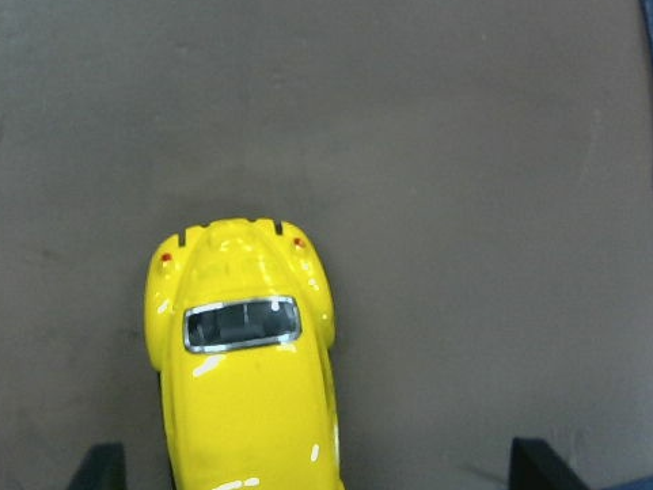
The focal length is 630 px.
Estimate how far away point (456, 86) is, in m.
0.170
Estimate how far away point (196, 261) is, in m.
0.152
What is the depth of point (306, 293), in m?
0.151
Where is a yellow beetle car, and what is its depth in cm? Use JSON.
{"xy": [239, 310], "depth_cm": 14.3}
